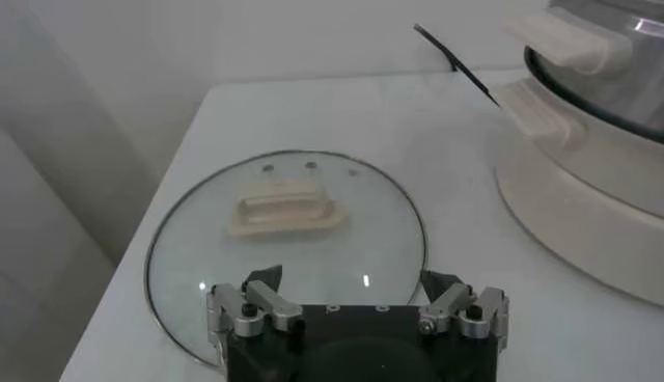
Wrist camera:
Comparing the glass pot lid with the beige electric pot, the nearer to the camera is the beige electric pot.
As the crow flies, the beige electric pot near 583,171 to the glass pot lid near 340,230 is 22.1 cm.
